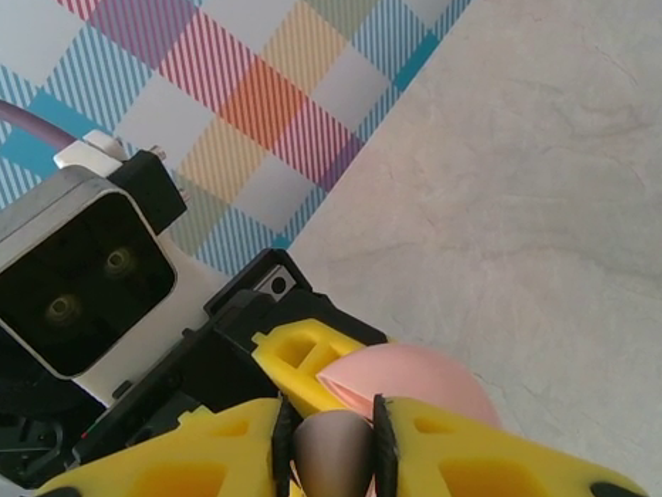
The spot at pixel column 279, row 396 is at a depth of 0.173 meters.
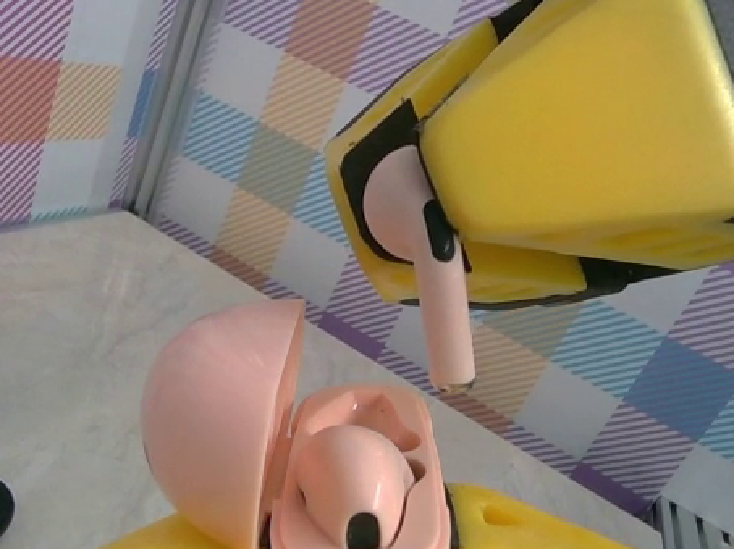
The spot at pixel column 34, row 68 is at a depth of 0.616 meters.
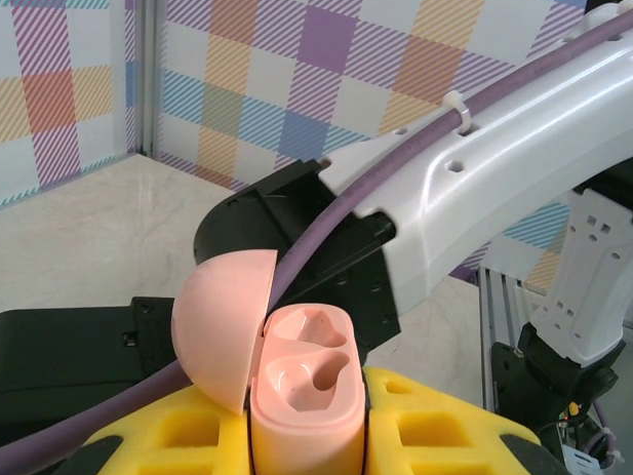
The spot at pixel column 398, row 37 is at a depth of 0.644 meters.
